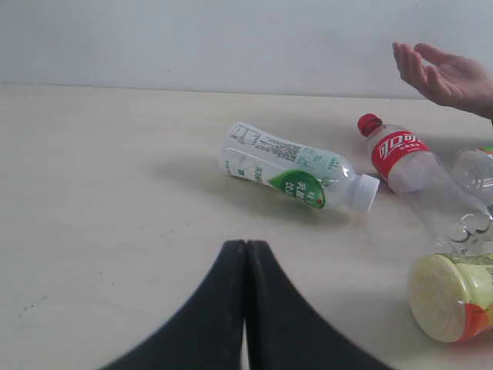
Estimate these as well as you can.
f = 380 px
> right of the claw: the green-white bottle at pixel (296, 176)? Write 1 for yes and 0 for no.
1
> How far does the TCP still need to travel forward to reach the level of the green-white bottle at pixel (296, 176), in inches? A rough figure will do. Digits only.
11
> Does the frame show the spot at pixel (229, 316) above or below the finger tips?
below
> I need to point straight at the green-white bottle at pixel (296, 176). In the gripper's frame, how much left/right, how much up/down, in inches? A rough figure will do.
right by 2, down by 3
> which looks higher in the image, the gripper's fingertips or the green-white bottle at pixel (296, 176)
the green-white bottle at pixel (296, 176)
